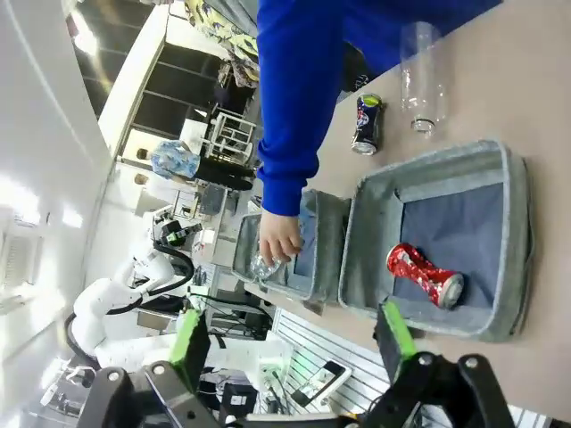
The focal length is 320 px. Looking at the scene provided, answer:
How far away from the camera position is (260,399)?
1.161m

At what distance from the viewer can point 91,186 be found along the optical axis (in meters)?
4.706

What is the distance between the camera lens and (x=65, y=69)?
7.856 ft

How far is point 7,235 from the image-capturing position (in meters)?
2.098

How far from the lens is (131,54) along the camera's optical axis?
17.499 feet

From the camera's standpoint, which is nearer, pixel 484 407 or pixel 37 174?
pixel 484 407

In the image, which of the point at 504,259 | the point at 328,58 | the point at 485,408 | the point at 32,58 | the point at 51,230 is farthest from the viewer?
the point at 51,230

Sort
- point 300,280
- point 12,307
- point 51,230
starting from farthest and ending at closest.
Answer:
1. point 51,230
2. point 12,307
3. point 300,280

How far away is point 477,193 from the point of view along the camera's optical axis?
1.274 feet

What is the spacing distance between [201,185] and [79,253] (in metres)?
2.441

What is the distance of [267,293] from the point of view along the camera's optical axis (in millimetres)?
1006

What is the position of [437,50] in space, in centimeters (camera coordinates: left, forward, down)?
(-29.6, 51.9, -33.1)

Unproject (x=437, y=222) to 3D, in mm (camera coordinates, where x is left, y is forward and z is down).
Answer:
(-230, 451, 4)

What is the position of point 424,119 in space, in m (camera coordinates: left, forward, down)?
(-0.219, 0.461, -0.160)

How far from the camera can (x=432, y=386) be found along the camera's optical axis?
0.091m

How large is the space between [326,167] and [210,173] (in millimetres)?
4049

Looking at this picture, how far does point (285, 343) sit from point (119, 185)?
5.654 metres

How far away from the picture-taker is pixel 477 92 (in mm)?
418

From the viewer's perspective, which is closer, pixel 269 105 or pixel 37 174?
pixel 269 105

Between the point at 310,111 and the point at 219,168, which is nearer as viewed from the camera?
the point at 310,111

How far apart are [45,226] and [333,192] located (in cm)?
366.0

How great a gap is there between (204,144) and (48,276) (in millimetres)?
3325

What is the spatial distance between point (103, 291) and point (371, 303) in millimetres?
895
